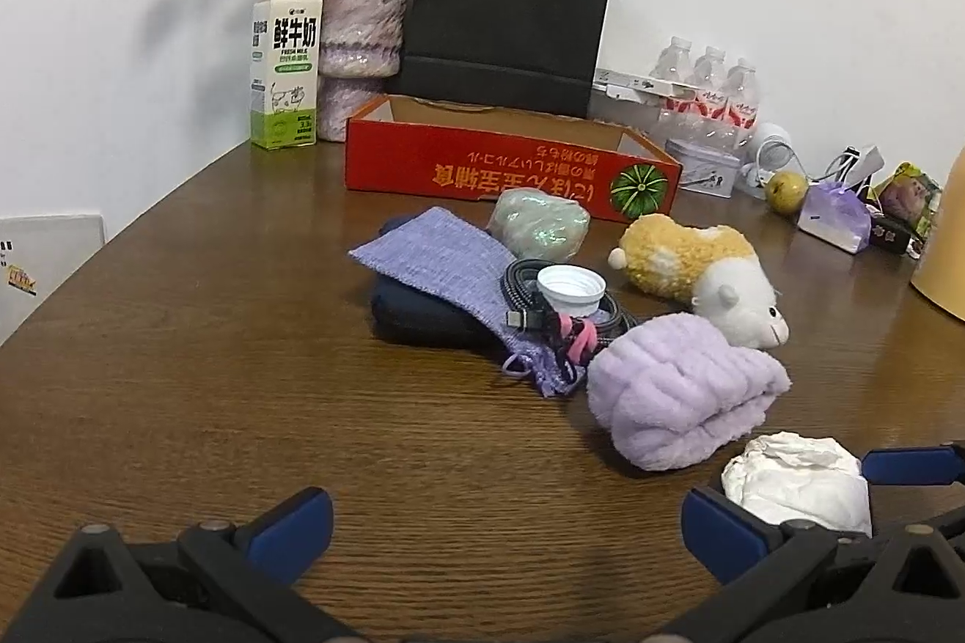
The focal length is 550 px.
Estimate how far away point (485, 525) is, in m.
0.197
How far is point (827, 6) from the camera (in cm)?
70.0
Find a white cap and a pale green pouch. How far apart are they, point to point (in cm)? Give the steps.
White cap: at (570, 290), depth ≈ 31.5 cm
Pale green pouch: at (540, 224), depth ≈ 35.6 cm
Difference in the image plane ≈ 5.1 cm
Depth difference = 35.6 - 31.5 = 4.1 cm
Distance = √(difference in the image plane² + depth difference²) = √(5.1² + 4.1²) = 6.5 cm
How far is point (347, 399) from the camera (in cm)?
24.6
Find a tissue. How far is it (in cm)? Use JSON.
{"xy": [797, 477], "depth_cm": 22.3}
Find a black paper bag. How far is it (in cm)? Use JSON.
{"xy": [511, 23], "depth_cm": 62.2}
